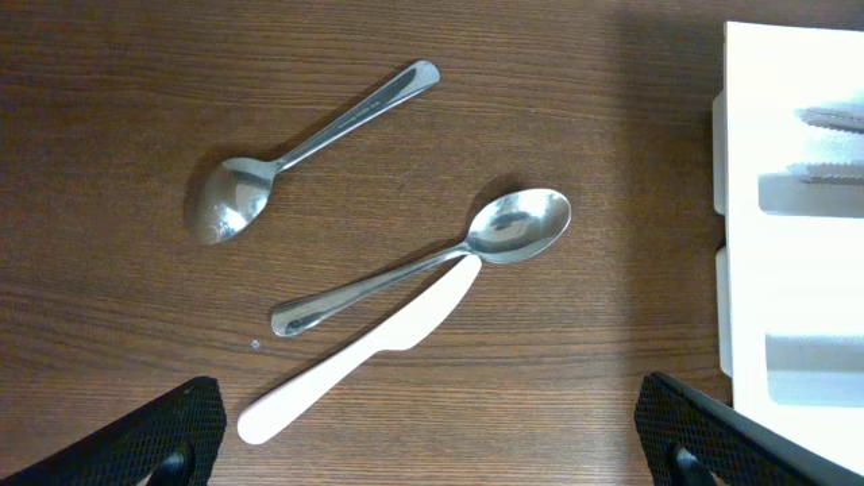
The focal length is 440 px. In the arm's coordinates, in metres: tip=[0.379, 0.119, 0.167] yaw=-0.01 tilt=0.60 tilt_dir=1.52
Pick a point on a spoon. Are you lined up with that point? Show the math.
Spoon: pixel (523, 220)
Spot straight below the gripper: (423, 338)
Gap right in the picture ~ 0.062 m
Gap up in the picture ~ 0.074 m
Picture right, in the arm's axes = (cos(yaw), sin(yaw)) = (cos(-0.01), sin(-0.01)) = (1.000, -0.010)
Picture up, in the arm's axes = (-sin(yaw), cos(yaw)) = (0.010, 1.000)
Move = gap right * picture right + gap up * picture up = 0.062 * (1.000, -0.010) + 0.074 * (0.010, 1.000) = (0.063, 0.073) m
New position = tip + move = (0.379, 0.119) + (0.063, 0.073) = (0.442, 0.192) m
Length of the move = sqrt(0.063**2 + 0.073**2) = 0.096 m
Lined up (within 0.02 m)? 0.096 >= 0.02, so no
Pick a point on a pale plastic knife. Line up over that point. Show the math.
Pale plastic knife: pixel (397, 335)
Spot straight below the gripper: (423, 338)
Gap right in the picture ~ -0.016 m
Gap up in the picture ~ 0.002 m
Picture right, in the arm's axes = (cos(yaw), sin(yaw)) = (cos(-0.01), sin(-0.01)) = (1.000, -0.010)
Picture up, in the arm's axes = (-sin(yaw), cos(yaw)) = (0.010, 1.000)
Move = gap right * picture right + gap up * picture up = -0.016 * (1.000, -0.010) + 0.002 * (0.010, 1.000) = (-0.016, 0.002) m
New position = tip + move = (0.379, 0.119) + (-0.016, 0.002) = (0.363, 0.121) m
Length of the move = sqrt((-0.016)**2 + 0.002**2) = 0.016 m
Lined up to begin with (within 0.02 m)? 0.016 < 0.02, so yes
